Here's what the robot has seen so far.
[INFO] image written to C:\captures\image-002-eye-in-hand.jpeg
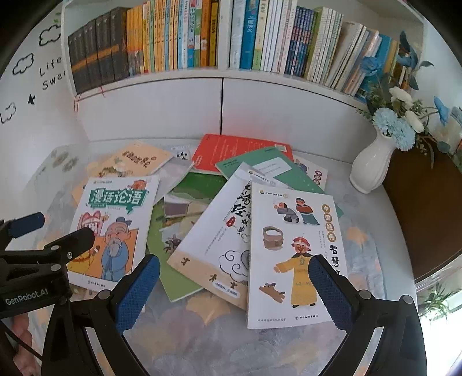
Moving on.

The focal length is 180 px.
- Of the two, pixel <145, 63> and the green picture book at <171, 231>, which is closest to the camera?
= green picture book at <171, 231>
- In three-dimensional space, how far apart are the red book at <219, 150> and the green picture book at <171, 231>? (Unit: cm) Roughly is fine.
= 8
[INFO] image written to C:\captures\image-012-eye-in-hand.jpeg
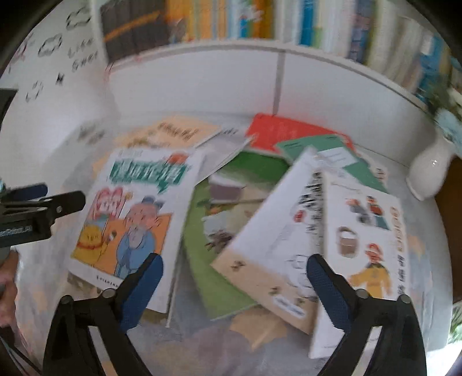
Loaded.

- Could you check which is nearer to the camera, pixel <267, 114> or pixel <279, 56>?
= pixel <279, 56>
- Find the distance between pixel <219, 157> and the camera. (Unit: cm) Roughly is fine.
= 27
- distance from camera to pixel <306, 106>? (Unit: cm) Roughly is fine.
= 31
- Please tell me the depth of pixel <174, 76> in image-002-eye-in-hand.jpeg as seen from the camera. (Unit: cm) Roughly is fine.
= 13
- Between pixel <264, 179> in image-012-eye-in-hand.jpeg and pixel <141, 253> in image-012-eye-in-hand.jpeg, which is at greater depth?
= pixel <264, 179> in image-012-eye-in-hand.jpeg
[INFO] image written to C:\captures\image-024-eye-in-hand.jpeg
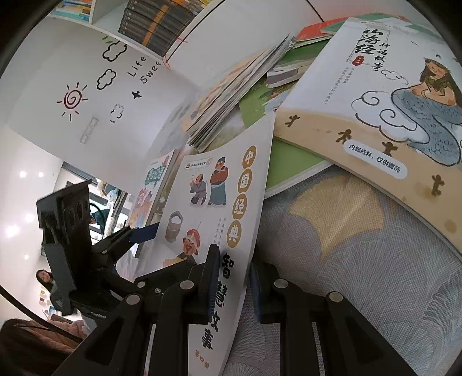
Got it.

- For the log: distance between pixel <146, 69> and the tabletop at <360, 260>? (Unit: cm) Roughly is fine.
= 196
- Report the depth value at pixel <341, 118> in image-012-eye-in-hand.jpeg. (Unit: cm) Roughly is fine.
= 30
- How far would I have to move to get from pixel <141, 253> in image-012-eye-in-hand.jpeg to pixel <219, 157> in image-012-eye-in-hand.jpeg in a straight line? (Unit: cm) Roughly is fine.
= 18
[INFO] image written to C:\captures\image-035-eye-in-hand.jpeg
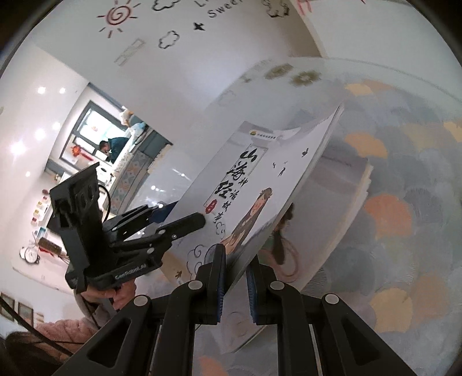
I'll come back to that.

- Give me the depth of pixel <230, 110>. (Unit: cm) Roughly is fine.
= 33
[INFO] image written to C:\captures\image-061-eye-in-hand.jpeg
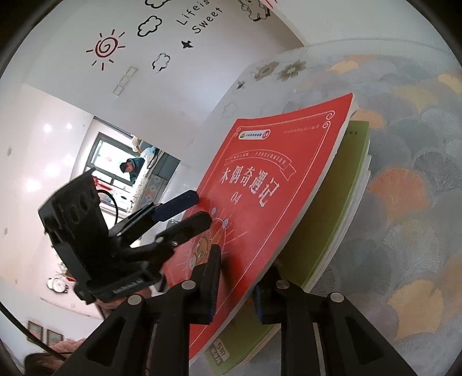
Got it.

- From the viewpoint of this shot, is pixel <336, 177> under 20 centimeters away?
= yes
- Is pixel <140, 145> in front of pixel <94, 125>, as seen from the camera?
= yes
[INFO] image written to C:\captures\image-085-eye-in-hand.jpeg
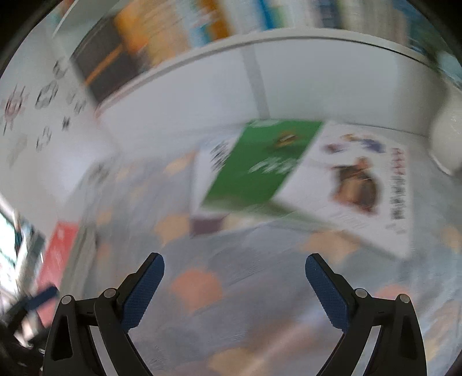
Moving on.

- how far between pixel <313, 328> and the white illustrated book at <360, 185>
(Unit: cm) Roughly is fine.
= 17
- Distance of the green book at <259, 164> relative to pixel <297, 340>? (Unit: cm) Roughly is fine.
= 21
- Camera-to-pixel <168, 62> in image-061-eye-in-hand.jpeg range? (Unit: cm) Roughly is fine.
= 100
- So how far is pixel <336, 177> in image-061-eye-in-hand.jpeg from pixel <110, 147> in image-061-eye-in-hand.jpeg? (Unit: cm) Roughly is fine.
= 438
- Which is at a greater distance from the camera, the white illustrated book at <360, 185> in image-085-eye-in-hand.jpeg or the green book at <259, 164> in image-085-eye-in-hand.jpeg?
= green book
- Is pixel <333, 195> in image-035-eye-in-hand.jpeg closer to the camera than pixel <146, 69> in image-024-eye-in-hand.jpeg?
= yes
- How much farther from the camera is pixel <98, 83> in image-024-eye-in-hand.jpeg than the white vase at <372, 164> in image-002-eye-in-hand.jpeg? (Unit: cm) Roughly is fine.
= 89
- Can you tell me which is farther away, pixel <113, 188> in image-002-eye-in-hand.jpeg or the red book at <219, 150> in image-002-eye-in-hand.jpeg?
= red book at <219, 150> in image-002-eye-in-hand.jpeg
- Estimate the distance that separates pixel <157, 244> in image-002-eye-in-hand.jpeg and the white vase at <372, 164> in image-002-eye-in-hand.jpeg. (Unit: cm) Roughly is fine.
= 19
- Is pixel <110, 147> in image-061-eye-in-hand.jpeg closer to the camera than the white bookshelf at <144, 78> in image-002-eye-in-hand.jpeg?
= no
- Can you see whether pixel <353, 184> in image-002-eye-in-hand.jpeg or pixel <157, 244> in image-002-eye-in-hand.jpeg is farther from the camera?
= pixel <353, 184> in image-002-eye-in-hand.jpeg
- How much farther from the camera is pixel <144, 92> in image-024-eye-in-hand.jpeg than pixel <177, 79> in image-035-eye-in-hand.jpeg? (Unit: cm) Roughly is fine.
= 27
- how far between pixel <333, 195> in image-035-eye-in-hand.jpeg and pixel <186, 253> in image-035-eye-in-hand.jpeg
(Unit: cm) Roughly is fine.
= 14
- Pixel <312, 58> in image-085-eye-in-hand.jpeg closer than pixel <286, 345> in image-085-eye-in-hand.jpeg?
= no
